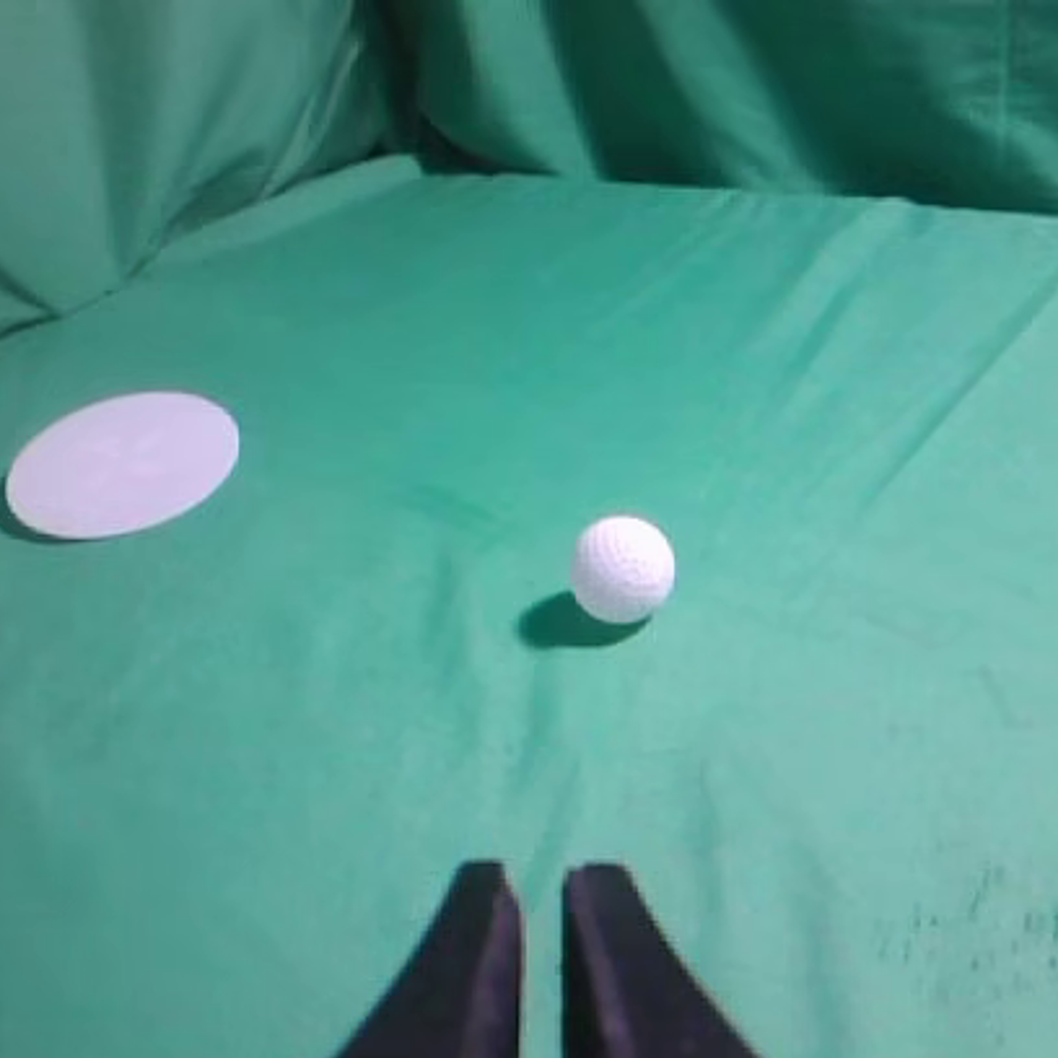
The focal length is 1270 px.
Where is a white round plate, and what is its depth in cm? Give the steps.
Pixel: (133, 460)
Edges: (6, 494), (237, 436)
Apparent size = √((237 - 6)² + (494 - 436)²) = 238 px
True size ≈ 12.8 cm
Depth = focal length × true size / apparent size = 1270 × 12.8 / 238 = 68.3 cm
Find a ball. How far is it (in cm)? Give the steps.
Pixel: (623, 556)
Edges: (622, 517), (622, 623)
Apparent size = 623 - 517 = 106 px
True size ≈ 4.0 cm
Depth = focal length × true size / apparent size = 1270 × 4.0 / 106 = 47.9 cm
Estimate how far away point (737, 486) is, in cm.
54.9
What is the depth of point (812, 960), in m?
0.355
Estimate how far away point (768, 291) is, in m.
0.688
